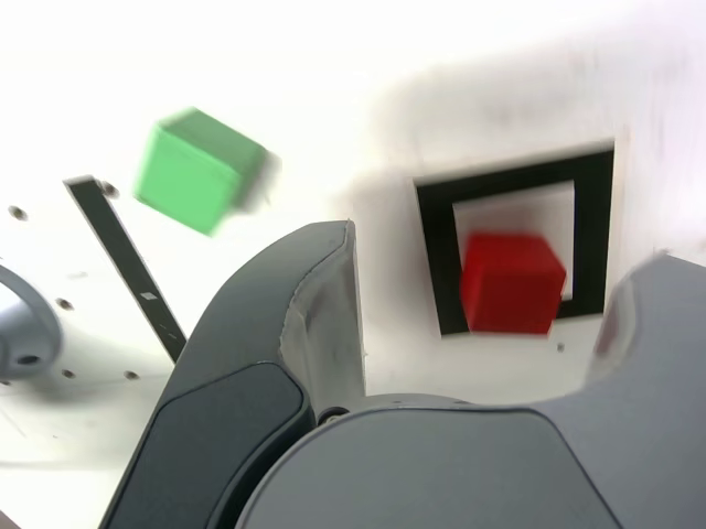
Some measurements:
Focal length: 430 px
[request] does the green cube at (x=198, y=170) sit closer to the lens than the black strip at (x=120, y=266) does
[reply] Yes
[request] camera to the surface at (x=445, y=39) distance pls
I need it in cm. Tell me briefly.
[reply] The surface at (x=445, y=39) is at a depth of 19.1 cm.
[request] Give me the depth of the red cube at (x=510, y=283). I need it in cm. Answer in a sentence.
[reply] Seen from the camera, the red cube at (x=510, y=283) lies at a depth of 20.7 cm.
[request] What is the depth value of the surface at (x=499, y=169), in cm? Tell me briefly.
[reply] The depth of the surface at (x=499, y=169) is 21.9 cm.
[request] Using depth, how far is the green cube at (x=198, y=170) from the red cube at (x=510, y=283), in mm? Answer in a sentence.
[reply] As the crow flies, the green cube at (x=198, y=170) to the red cube at (x=510, y=283) is 154 mm.
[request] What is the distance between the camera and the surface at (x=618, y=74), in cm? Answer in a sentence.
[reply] The surface at (x=618, y=74) lies at roughly 19.3 cm from the camera.
